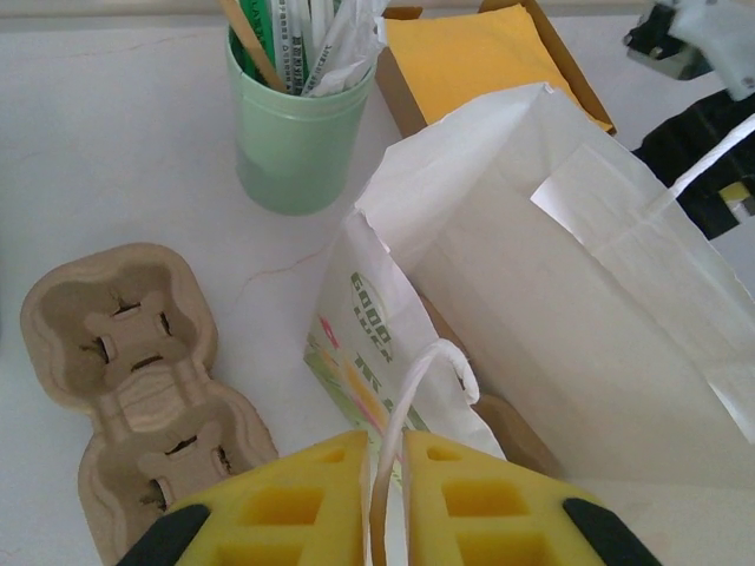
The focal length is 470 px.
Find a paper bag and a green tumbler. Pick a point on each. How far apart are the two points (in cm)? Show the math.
Paper bag: pixel (596, 311), depth ≈ 25.6 cm
Green tumbler: pixel (295, 140), depth ≈ 33.6 cm
Gap across the image ≈ 21.7 cm
Depth gap = 33.6 − 25.6 = 8.0 cm
Distance = √(gap across the image² + depth gap²) = √(21.7² + 8.0²) = 23.1 cm
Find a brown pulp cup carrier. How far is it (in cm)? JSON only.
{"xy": [119, 329], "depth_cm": 33.5}
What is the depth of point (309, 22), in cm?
31.8
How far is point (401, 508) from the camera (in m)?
0.361
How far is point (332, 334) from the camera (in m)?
0.251
